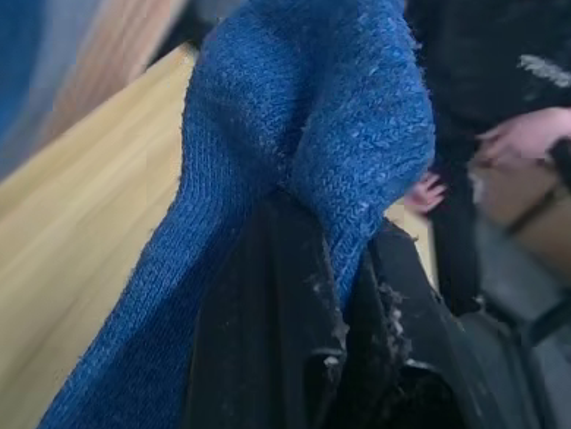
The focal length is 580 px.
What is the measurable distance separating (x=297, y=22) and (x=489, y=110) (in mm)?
931

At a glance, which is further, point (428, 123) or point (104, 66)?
point (104, 66)

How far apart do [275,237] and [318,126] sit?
0.019 meters

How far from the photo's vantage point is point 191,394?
0.201 ft

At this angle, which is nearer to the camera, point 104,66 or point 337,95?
point 337,95

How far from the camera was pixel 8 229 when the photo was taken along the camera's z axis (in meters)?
0.283

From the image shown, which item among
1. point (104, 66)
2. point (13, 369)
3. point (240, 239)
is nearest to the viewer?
point (240, 239)

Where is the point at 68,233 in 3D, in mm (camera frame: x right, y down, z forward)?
(-116, 10, 303)

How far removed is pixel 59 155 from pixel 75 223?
58 millimetres

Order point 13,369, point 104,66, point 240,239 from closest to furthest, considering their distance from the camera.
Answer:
point 240,239 < point 13,369 < point 104,66

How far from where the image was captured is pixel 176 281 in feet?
0.305

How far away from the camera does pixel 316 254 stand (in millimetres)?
69

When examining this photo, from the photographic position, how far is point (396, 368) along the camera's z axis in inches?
2.45

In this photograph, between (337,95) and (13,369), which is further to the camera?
(13,369)

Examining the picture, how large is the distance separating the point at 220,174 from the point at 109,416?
4.3 centimetres

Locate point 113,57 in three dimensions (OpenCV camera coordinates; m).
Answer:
(-0.126, -0.114, 0.409)

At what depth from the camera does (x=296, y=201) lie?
81 mm

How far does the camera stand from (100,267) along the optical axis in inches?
11.73

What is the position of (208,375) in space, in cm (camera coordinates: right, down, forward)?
(-0.8, 1.7, 6.1)

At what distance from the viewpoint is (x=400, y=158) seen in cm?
8.1

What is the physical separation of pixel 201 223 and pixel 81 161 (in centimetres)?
28.1

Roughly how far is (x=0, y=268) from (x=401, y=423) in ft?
0.811

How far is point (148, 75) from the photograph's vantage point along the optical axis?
1.567 ft
